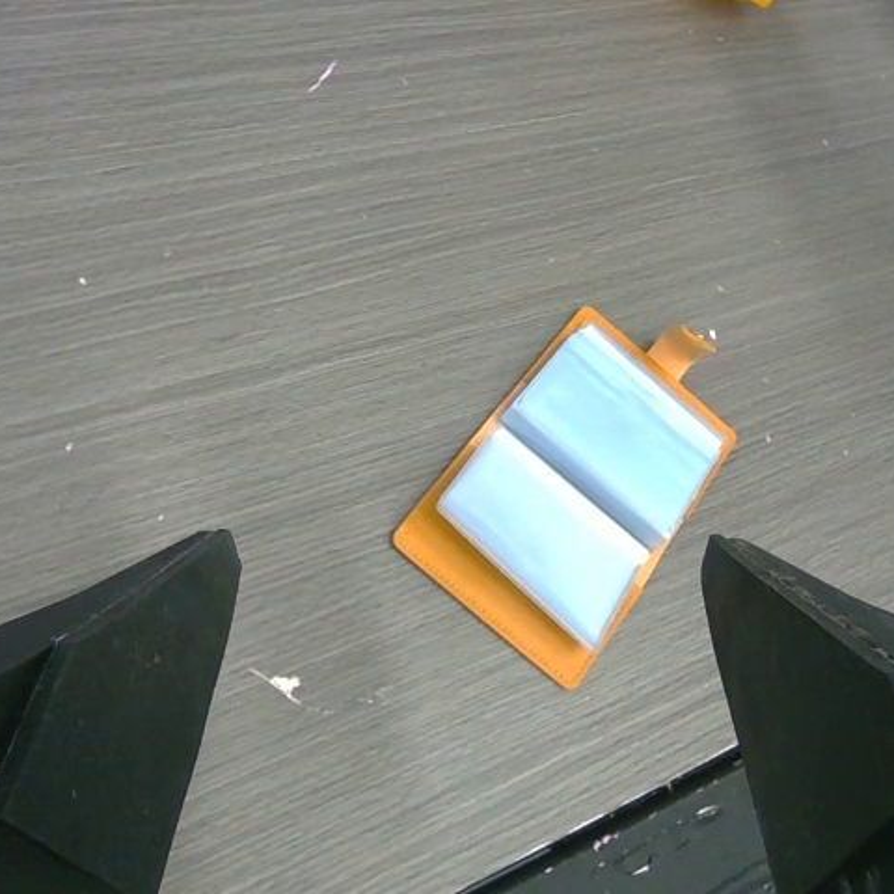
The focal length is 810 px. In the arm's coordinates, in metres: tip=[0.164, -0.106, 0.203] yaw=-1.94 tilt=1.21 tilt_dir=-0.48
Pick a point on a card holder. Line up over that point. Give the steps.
Card holder: at (440, 550)
Going straight down, the gripper lands at: (330, 639)
Gap right in the image ≈ 0.044 m
Gap up in the image ≈ 0.039 m
Image right, in the arm's axes = (cos(yaw), sin(yaw)) = (cos(-1.94), sin(-1.94)) = (-0.361, -0.933)
Image up, in the arm's axes = (-sin(yaw), cos(yaw)) = (0.933, -0.361)
Move = gap right × image right + gap up × image up = 0.044 × (-0.361, -0.933) + 0.039 × (0.933, -0.361) = (0.021, -0.055) m
Target = tip + move = (0.164, -0.106) + (0.021, -0.055) = (0.185, -0.161) m
Distance to move = √(0.021² + (-0.055)²) = 0.059 m
Already lined up (within 0.02 m)? 0.059 ≥ 0.02, so no
